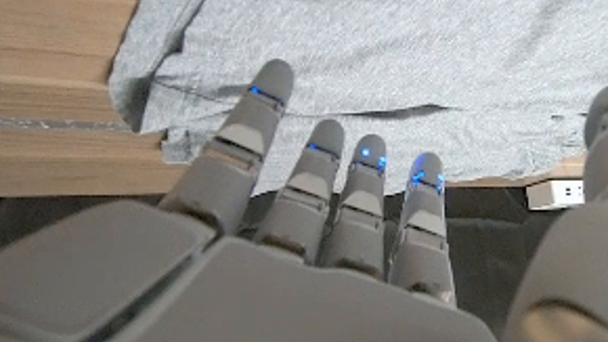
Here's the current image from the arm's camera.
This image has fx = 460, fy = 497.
I need to know which of pixel (91,72) and pixel (61,28) is farther from the camera.
A. pixel (61,28)
B. pixel (91,72)
B. pixel (91,72)
I need to know which of pixel (493,43) and pixel (533,87) is farther from the camera.
A. pixel (493,43)
B. pixel (533,87)
B. pixel (533,87)
Say the depth of pixel (302,63).
A. 20.8 centimetres
B. 57.7 centimetres
C. 29.2 centimetres
D. 41.1 centimetres
C. 29.2 centimetres
Say how far pixel (302,63) is from pixel (426,43).
A. 15.7 centimetres
B. 31.8 centimetres
C. 64.3 centimetres
D. 7.7 centimetres
D. 7.7 centimetres
